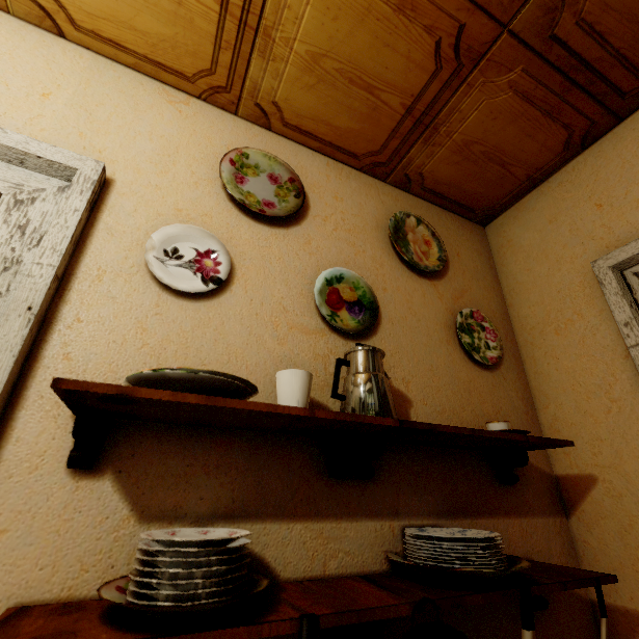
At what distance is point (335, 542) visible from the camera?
965 millimetres

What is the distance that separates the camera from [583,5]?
1.21 meters

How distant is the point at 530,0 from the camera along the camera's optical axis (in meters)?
1.20

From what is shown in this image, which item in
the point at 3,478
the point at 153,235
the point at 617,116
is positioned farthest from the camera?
the point at 617,116

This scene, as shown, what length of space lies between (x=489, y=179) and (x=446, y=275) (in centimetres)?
62

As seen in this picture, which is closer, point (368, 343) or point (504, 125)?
point (368, 343)

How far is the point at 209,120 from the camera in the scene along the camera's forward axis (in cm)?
147

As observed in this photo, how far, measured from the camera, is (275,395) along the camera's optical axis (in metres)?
1.07

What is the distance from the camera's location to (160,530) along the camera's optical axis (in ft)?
2.49

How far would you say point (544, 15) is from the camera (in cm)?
123

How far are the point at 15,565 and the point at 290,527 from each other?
607 millimetres

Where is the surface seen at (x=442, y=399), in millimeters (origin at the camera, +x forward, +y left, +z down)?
(1387, -511, 335)

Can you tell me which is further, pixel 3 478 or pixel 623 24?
pixel 623 24

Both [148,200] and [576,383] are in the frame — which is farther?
[576,383]

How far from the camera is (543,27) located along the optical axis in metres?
1.26

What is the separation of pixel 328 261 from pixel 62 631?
1.26 meters

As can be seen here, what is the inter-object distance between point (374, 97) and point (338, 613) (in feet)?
5.85

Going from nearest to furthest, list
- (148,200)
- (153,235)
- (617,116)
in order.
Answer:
1. (153,235)
2. (148,200)
3. (617,116)

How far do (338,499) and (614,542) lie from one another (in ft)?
3.70

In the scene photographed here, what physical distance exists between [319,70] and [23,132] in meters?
1.09

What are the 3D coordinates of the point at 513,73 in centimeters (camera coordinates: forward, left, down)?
(140, -80, -102)

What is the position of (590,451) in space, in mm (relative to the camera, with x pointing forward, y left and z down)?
(1392, -1136, 554)

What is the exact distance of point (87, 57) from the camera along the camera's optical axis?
4.33ft
